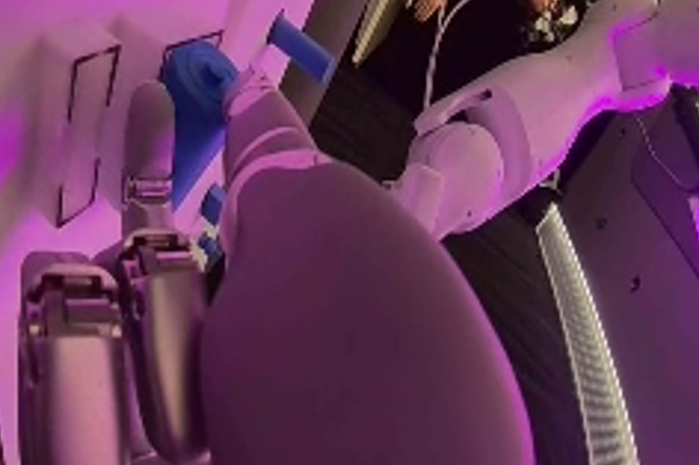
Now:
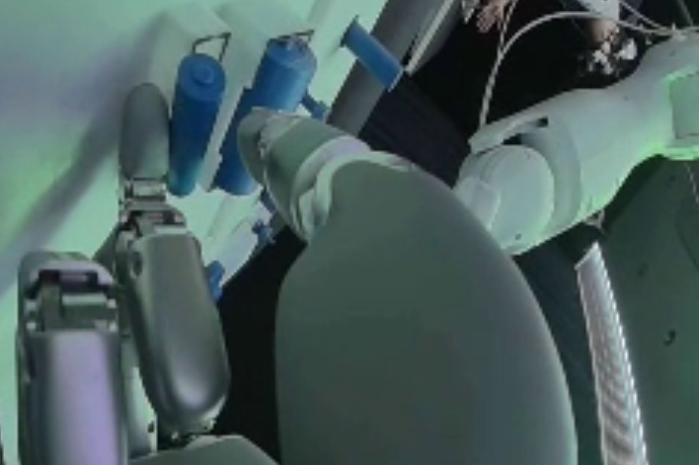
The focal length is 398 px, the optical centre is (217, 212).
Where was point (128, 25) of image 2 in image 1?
[4, 55]
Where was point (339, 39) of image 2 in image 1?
[265, 38]
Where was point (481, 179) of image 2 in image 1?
[424, 163]
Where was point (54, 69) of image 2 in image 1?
out of view
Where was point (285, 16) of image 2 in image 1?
[188, 19]
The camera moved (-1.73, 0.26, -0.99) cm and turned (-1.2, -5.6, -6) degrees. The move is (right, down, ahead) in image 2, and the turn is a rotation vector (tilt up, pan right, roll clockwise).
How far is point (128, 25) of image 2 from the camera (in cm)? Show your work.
In image 1: (4, 55)
Lens distortion: too large to triangulate
Depth by eye: about 10.6 cm
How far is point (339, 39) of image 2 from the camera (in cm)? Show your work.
In image 1: (265, 38)
Lens distortion: too large to triangulate
Depth by eye: about 24.2 cm
